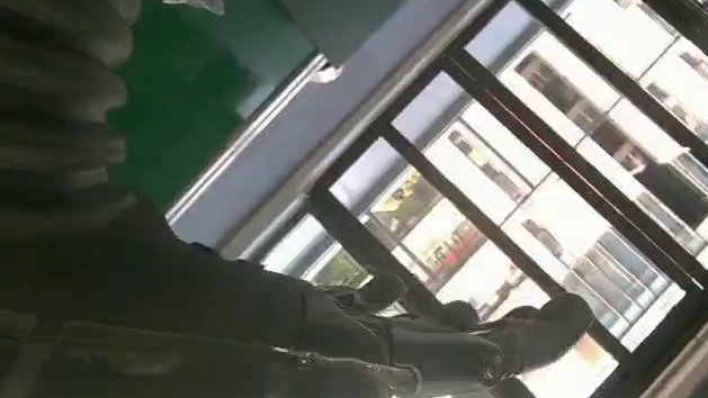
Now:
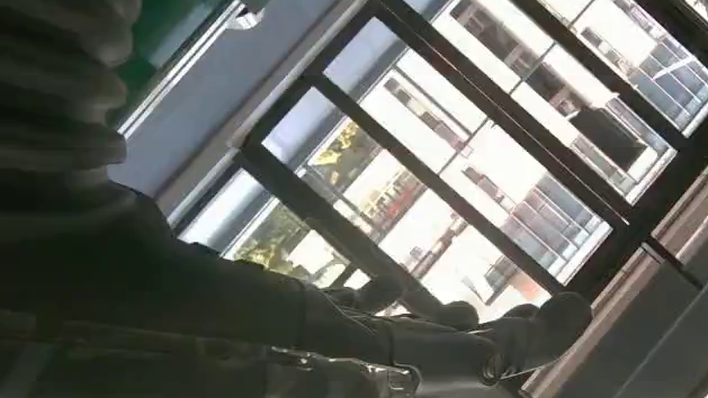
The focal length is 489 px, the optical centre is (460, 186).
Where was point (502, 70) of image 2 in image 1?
[566, 123]
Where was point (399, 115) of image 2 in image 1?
[461, 165]
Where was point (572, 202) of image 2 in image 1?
[636, 260]
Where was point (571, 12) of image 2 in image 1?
[638, 67]
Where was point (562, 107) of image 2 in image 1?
[626, 162]
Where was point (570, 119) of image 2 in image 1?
[634, 174]
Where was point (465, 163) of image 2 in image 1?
[525, 216]
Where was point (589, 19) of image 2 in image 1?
[656, 74]
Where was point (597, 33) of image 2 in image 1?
[663, 88]
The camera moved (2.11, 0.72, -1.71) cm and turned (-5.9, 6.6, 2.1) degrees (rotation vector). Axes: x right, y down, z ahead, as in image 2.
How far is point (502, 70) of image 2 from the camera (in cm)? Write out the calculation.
Same point in image 1: (566, 123)
Lens distortion: small
Corrected for the turn = (566, 123) rotated by (5.9, -6.6, -2.1) degrees = (506, 70)
Parallax in x = 506 - 502 = 4 px, too small to triangulate
Depth by eye ~ 239.2 cm
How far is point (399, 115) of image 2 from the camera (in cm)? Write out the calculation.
Same point in image 1: (461, 165)
Lens distortion: small
Corrected for the turn = (461, 165) rotated by (5.9, -6.6, -2.1) degrees = (402, 115)
Parallax in x = 402 - 399 = 3 px, too small to triangulate
Depth by eye ~ 236.2 cm
